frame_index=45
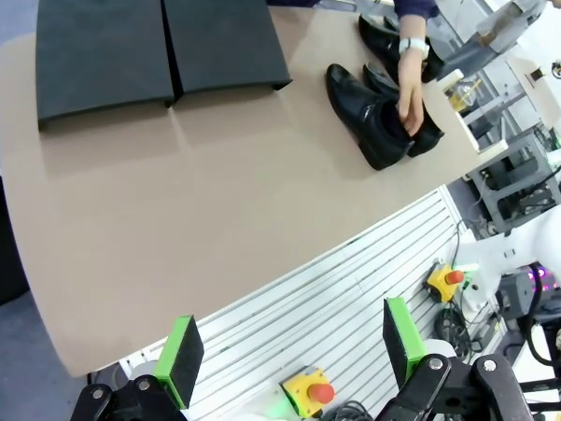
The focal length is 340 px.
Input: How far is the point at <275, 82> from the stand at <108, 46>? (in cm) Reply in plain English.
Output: The straight-line distance between the point at <275, 82> and the stand at <108, 46> is 30.0 cm.
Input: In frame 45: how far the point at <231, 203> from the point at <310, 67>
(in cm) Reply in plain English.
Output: From the point at <231, 203> to the point at <310, 67> it is 40.1 cm.
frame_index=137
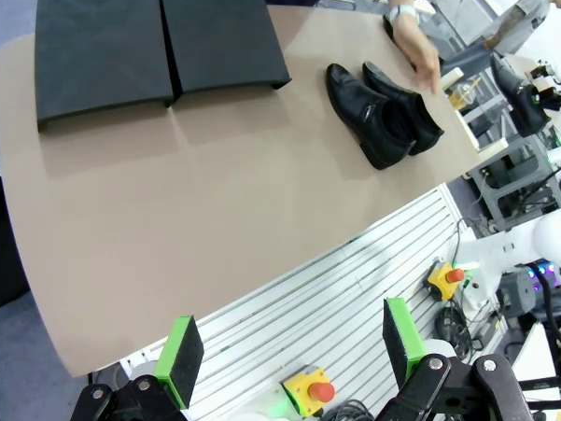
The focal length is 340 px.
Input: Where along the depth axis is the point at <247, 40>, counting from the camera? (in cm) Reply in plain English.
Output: The z-distance from the camera to the point at <247, 40> is 56.1 cm.
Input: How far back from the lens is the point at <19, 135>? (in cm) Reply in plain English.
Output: The z-distance from the camera to the point at <19, 135> is 40.8 cm.
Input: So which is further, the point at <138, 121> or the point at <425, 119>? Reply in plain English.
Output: Of the point at <138, 121> and the point at <425, 119>, the one with the larger depth is the point at <425, 119>.
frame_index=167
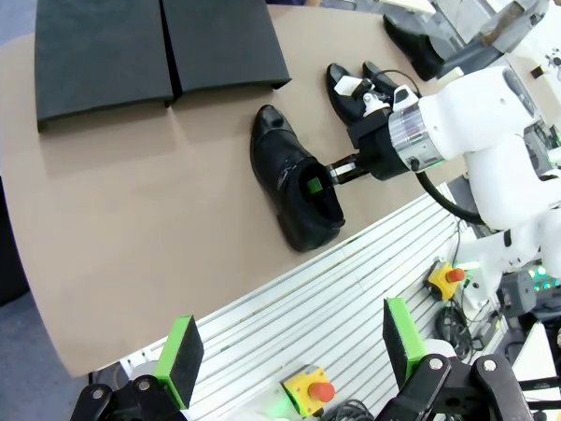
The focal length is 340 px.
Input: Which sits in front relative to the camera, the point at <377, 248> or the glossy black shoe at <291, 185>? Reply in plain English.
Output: Of the point at <377, 248> and the glossy black shoe at <291, 185>, the one in front from the camera's view is the glossy black shoe at <291, 185>.
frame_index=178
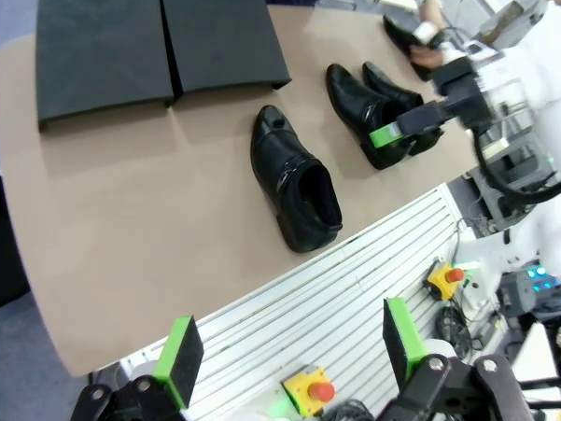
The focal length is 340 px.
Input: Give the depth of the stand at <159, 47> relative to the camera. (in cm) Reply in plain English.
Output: From where the picture was taken, the stand at <159, 47> is about 47.5 cm away.
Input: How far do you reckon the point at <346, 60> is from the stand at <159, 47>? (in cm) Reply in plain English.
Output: The Euclidean distance from the point at <346, 60> to the stand at <159, 47> measures 50.9 cm.
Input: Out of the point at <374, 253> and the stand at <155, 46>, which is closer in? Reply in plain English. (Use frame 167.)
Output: Looking at the point at <374, 253> and the stand at <155, 46>, the camera sits closer to the stand at <155, 46>.
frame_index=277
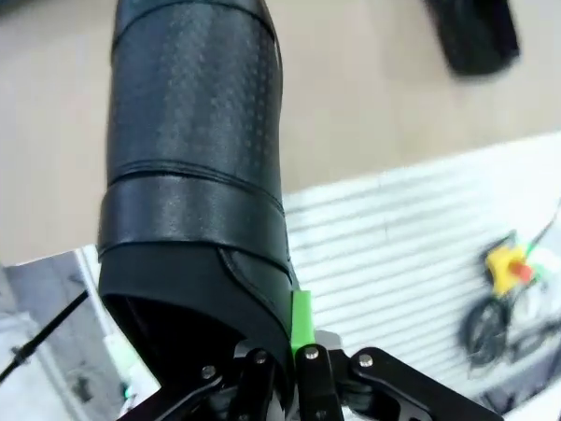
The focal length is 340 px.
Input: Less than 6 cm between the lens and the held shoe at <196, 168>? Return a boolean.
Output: false
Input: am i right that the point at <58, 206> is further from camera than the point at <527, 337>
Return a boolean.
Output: false
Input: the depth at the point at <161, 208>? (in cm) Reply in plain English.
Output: The camera is separated from the point at <161, 208> by 9.9 cm.
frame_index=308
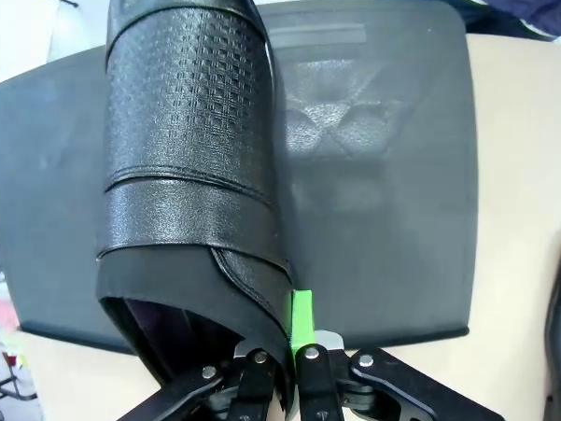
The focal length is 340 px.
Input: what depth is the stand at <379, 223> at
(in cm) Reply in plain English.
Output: The estimated depth of the stand at <379, 223> from the camera is 22.0 cm.
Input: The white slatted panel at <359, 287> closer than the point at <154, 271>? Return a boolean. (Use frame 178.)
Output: false
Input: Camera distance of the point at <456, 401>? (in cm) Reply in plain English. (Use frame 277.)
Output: Looking through the camera, the point at <456, 401> is about 7.4 cm away.
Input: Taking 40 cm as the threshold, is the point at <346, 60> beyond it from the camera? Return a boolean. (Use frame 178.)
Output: true
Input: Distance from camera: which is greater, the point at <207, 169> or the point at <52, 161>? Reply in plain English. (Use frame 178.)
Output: Between the point at <52, 161> and the point at <207, 169>, the one that lies farther from the camera is the point at <207, 169>.
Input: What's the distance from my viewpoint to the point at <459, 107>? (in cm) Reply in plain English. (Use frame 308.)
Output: Seen from the camera, the point at <459, 107> lies at a depth of 19.9 cm.
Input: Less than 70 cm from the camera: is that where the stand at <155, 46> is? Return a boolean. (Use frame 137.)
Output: true
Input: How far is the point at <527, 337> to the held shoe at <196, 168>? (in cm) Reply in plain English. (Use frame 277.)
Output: The actual distance between the point at <527, 337> and the held shoe at <196, 168> is close to 87.5 cm.
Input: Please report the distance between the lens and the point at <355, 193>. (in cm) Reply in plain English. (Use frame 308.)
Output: In camera coordinates, the point at <355, 193> has a depth of 21.7 cm.
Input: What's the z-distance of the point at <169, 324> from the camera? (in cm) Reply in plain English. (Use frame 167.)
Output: The camera's distance to the point at <169, 324> comes out to 43.5 cm.
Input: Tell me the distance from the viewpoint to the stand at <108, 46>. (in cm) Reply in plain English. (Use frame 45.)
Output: The stand at <108, 46> is at a depth of 43.1 cm.
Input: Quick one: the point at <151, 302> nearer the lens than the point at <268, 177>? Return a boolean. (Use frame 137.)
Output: true
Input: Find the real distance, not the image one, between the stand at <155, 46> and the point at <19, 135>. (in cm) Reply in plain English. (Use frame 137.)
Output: Going straight from the stand at <155, 46> to the point at <19, 135> covers 26.1 cm.
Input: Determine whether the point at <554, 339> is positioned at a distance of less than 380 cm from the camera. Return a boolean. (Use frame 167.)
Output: true
